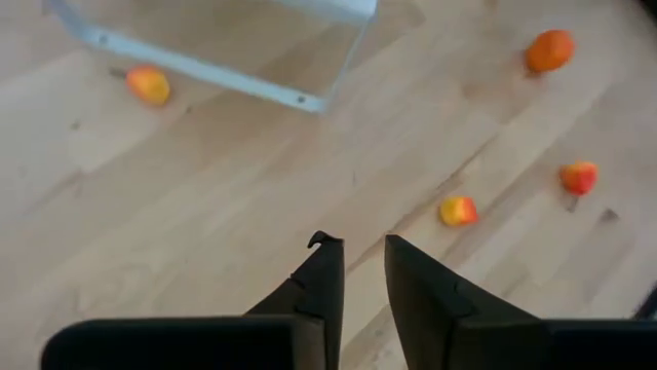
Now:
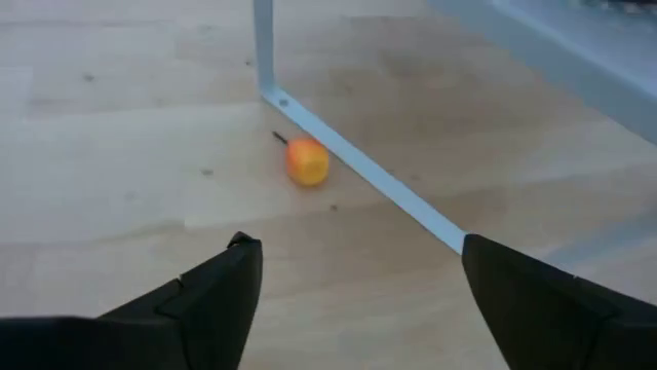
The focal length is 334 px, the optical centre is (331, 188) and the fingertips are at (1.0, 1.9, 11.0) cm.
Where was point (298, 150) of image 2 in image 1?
[137, 80]
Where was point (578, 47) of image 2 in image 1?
out of view
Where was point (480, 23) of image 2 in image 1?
out of view
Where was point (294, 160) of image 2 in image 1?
[138, 89]
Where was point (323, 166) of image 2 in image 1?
[164, 84]
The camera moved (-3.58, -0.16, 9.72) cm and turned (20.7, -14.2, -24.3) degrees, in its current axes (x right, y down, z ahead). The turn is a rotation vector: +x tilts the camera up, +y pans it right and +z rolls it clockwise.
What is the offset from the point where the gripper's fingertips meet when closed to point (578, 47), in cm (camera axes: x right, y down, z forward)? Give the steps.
Same point in image 1: out of view, so can't triangulate
Depth ≈ 10.0 cm
Right of the camera = (x - centre x) × depth / focal length = (578 - 331) × 10.0 / 334 = 7.4 cm
Down from the camera = (y - centre y) × depth / focal length = (47 - 188) × 10.0 / 334 = -4.2 cm
From the fingertips = (right, down, depth) - fingertips = (7.4, -4.2, 10.0) - (1.0, 1.9, 11.0) = (6.4, -6.1, -1.0) cm
Is that point where the fingertips would close? no
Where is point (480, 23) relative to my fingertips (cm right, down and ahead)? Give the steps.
Same point in image 1: out of view, so can't triangulate
Depth ≈ 11.0 cm
Right of the camera = (x - centre x) × depth / focal length = (480 - 331) × 11.0 / 334 = 4.9 cm
Down from the camera = (y - centre y) × depth / focal length = (23 - 188) × 11.0 / 334 = -5.4 cm
From the fingertips = (right, down, depth) - fingertips = (4.9, -5.4, 11.0) - (1.0, 1.9, 11.0) = (3.9, -7.3, 0.0) cm
Is that point where the fingertips would close? no
